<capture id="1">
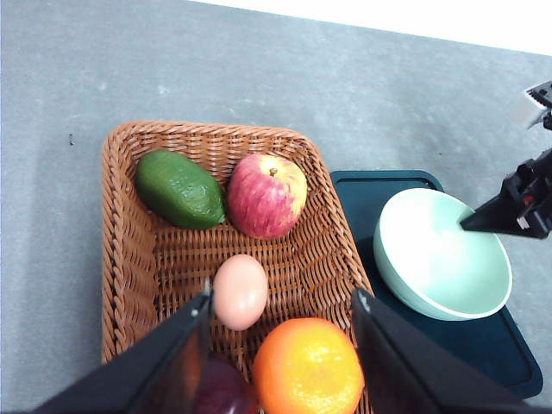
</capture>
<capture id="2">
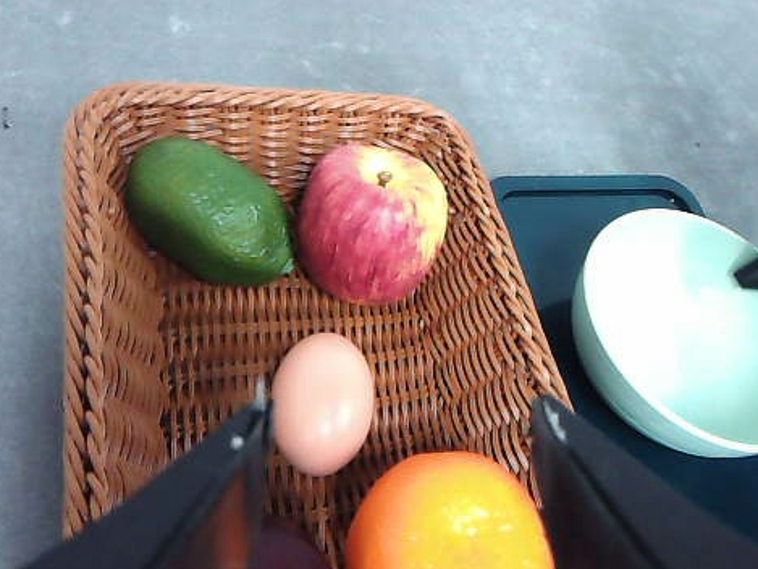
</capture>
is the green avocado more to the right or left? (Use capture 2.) Left
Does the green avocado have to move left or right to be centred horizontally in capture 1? Right
